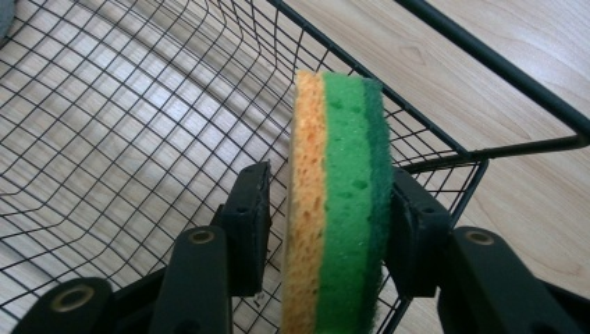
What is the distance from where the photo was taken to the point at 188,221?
0.170m

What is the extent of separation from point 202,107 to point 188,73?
0.023 meters

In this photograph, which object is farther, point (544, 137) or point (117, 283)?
point (544, 137)

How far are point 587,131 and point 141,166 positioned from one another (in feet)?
0.608

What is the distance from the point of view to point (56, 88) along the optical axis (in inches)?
6.70

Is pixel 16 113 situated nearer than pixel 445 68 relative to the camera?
Yes

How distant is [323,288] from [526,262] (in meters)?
0.197

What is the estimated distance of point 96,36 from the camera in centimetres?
17.7

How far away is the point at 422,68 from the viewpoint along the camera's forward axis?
0.673 ft

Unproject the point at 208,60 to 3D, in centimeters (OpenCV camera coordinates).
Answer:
(-5.3, -6.5, 18.4)

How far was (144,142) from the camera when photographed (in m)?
0.172

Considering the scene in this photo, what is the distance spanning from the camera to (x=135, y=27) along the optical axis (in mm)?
181

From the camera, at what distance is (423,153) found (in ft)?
0.649

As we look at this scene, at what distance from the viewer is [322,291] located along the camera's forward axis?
0.070 m

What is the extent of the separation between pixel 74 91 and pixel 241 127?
96 mm

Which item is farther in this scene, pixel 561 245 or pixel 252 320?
pixel 561 245

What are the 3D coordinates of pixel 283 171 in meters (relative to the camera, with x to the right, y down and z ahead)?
(-0.007, 0.003, 0.182)
